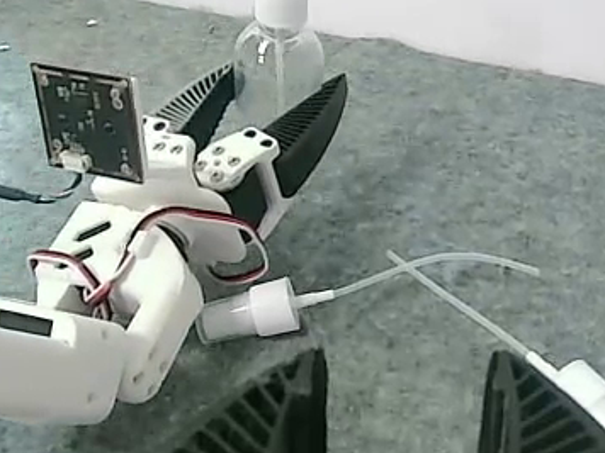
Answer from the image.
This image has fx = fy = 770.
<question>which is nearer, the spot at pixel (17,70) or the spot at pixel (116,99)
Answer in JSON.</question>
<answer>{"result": "spot at pixel (116,99)"}</answer>
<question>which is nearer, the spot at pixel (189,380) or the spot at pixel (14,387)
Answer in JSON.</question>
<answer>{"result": "spot at pixel (14,387)"}</answer>
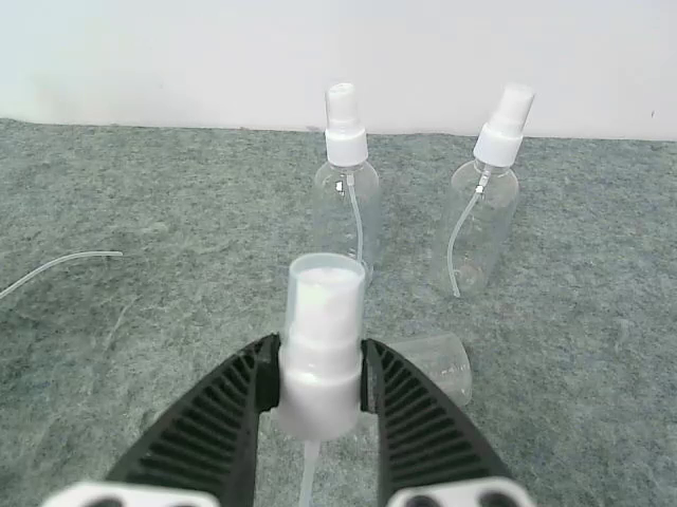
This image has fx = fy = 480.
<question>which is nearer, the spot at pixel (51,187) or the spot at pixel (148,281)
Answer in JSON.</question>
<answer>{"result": "spot at pixel (148,281)"}</answer>
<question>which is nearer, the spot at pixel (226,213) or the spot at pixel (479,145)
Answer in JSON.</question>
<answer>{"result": "spot at pixel (479,145)"}</answer>
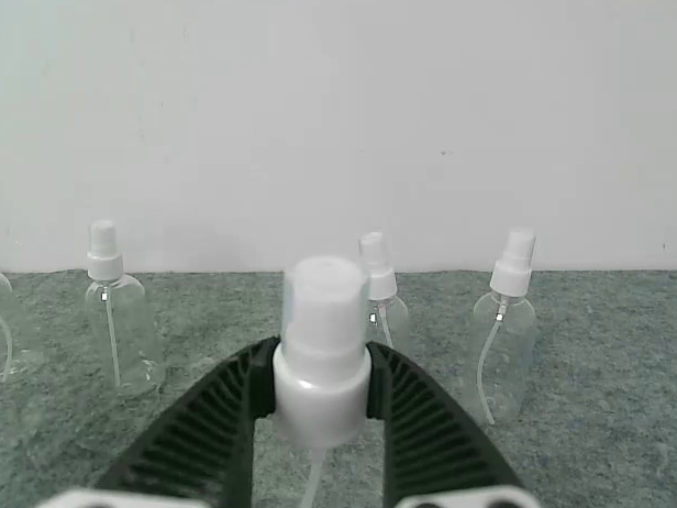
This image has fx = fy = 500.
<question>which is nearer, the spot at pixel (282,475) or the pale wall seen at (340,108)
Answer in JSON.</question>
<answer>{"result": "spot at pixel (282,475)"}</answer>
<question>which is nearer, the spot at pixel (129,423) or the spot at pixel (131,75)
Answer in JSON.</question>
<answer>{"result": "spot at pixel (129,423)"}</answer>
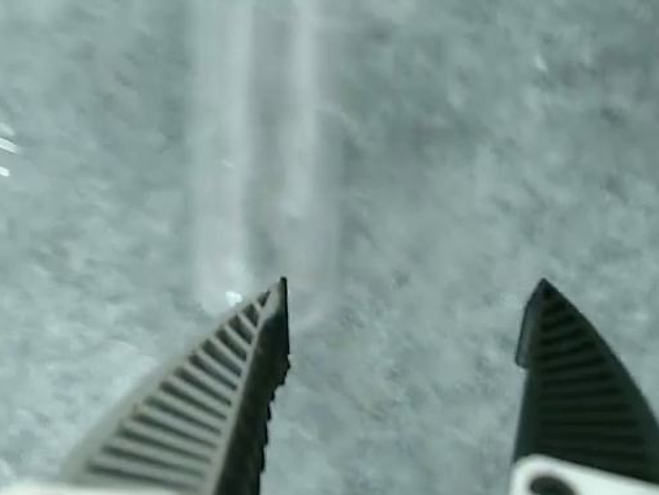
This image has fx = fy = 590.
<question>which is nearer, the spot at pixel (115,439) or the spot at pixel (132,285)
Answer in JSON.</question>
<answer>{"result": "spot at pixel (115,439)"}</answer>
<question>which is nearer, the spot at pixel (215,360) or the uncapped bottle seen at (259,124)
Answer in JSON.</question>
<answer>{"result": "spot at pixel (215,360)"}</answer>
